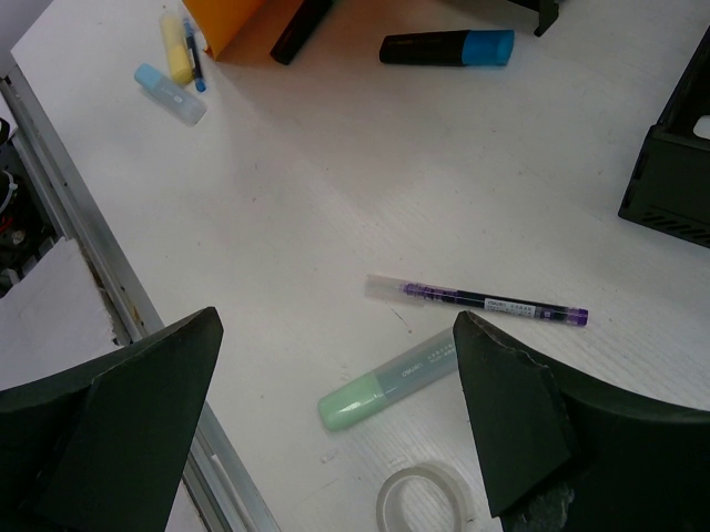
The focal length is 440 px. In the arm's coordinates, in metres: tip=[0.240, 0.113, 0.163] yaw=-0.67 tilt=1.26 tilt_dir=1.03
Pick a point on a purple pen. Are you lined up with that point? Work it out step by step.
Purple pen: at (378, 287)
Going straight down, the gripper lands at: (425, 370)
Gap right in the picture ≈ -0.034 m
Gap up in the picture ≈ 0.061 m
Picture right, in the arm's axes = (cos(yaw), sin(yaw)) = (cos(-0.67), sin(-0.67)) = (0.784, -0.621)
Picture up, in the arm's axes = (-sin(yaw), cos(yaw)) = (0.621, 0.784)
Move = gap right × picture right + gap up × picture up = -0.034 × (0.784, -0.621) + 0.061 × (0.621, 0.784) = (0.011, 0.069) m
Goal = tip + move = (0.240, 0.113) + (0.011, 0.069) = (0.251, 0.182) m
Length of the move = √(0.011² + 0.069²) = 0.070 m
Lined up (within 0.02 m)? 0.070 ≥ 0.02, so no
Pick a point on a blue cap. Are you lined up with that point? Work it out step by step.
Blue cap: at (486, 49)
Going straight down, the gripper lands at: (425, 370)
Gap right in the picture ≈ 0.059 m
Gap up in the picture ≈ 0.227 m
Picture right, in the arm's axes = (cos(yaw), sin(yaw)) = (cos(-0.67), sin(-0.67)) = (0.784, -0.621)
Picture up, in the arm's axes = (-sin(yaw), cos(yaw)) = (0.621, 0.784)
Move = gap right × picture right + gap up × picture up = 0.059 × (0.784, -0.621) + 0.227 × (0.621, 0.784) = (0.187, 0.141) m
Goal = tip + move = (0.240, 0.113) + (0.187, 0.141) = (0.427, 0.254) m
Length of the move = √(0.187² + 0.141²) = 0.234 m
Lined up (within 0.02 m)? 0.234 ≥ 0.02, so no
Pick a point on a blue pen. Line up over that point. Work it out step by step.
Blue pen: at (201, 88)
Going straight down, the gripper lands at: (425, 370)
Gap right in the picture ≈ -0.223 m
Gap up in the picture ≈ 0.299 m
Picture right, in the arm's axes = (cos(yaw), sin(yaw)) = (cos(-0.67), sin(-0.67)) = (0.784, -0.621)
Picture up, in the arm's axes = (-sin(yaw), cos(yaw)) = (0.621, 0.784)
Move = gap right × picture right + gap up × picture up = -0.223 × (0.784, -0.621) + 0.299 × (0.621, 0.784) = (0.011, 0.373) m
Goal = tip + move = (0.240, 0.113) + (0.011, 0.373) = (0.251, 0.486) m
Length of the move = √(0.011² + 0.373²) = 0.373 m
Lined up before moving (within 0.02 m)? 0.373 ≥ 0.02, so no
